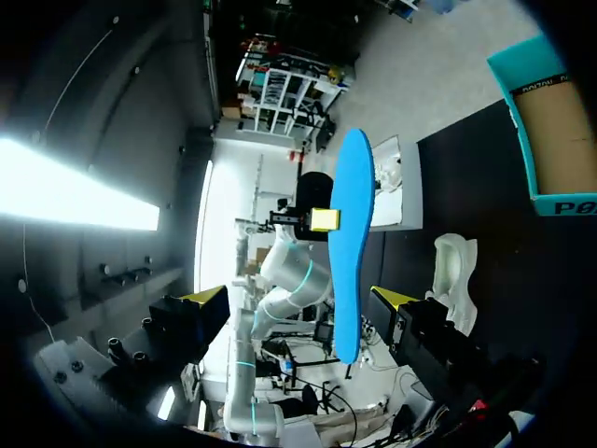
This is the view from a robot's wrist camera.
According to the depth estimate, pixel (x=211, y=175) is 15.3 feet from the camera.
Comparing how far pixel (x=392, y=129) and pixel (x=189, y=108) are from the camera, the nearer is pixel (x=392, y=129).
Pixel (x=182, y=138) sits 13.2 feet from the camera.
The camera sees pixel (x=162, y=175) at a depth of 11.5 feet.
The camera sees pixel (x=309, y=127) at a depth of 15.4 feet.
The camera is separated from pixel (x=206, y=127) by 15.1 feet.
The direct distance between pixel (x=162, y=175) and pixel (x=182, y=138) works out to 4.0 feet.
